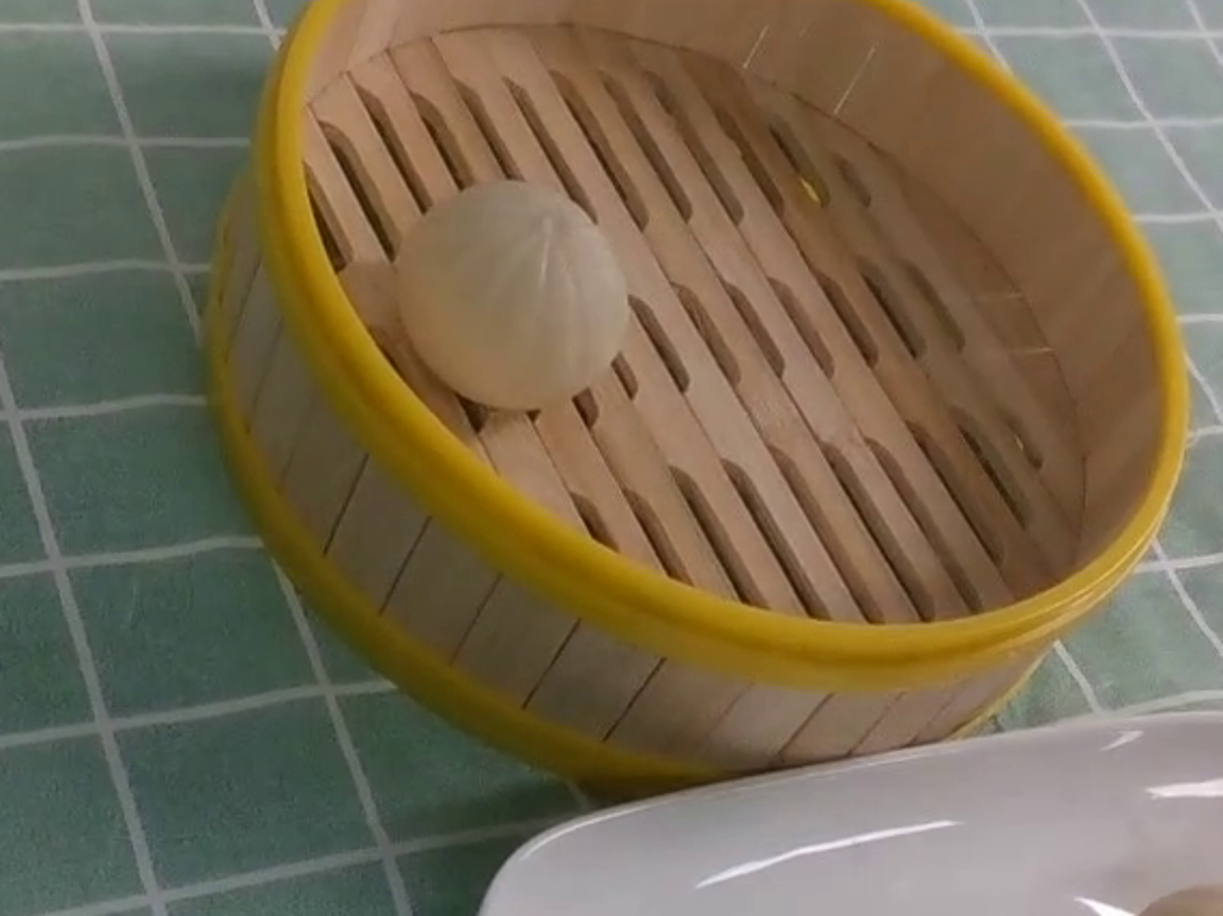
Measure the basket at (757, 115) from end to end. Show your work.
Real size ≈ 20.5 cm
Edges: (276, 64), (1056, 637)
Size in pixels = √((1056 - 276)² + (637 - 64)²) = 968 px
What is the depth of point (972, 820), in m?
0.441
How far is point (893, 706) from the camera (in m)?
0.404
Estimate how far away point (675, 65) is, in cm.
52.3
